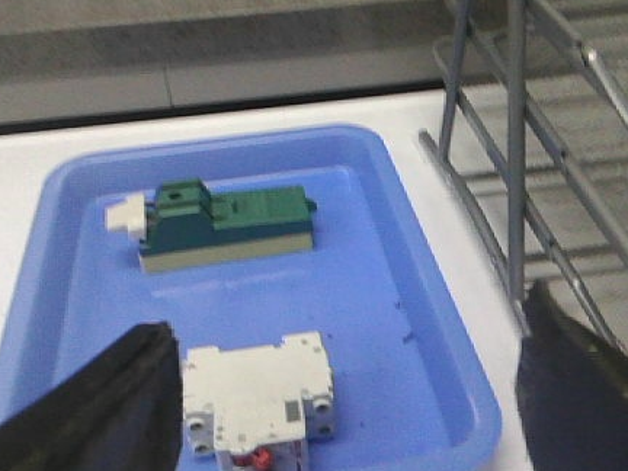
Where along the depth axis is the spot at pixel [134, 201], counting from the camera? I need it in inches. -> roughly 19.6 inches
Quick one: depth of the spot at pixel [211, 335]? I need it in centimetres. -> roughly 45.4 centimetres
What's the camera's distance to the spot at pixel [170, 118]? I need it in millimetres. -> roughly 676 millimetres
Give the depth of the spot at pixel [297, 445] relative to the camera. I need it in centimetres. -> roughly 35.3 centimetres
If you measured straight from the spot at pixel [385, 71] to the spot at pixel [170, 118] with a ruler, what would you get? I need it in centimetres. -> roughly 20.8 centimetres
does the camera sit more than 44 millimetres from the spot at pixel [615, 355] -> yep
